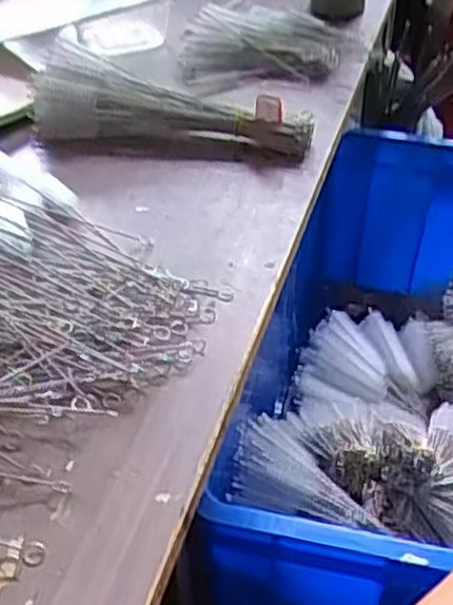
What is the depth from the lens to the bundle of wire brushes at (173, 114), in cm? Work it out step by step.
Opposite edges: (34, 76), (303, 160)
Physical span across the line of sight: about 23.7 cm
Span in pixels = sqrt((303 - 34)^2 + (160 - 76)^2) = 282 px
Focal length: about 800 px
Depth = focal length * physical span / span in pixels = 800 * 23.7 / 282 = 67.2 cm
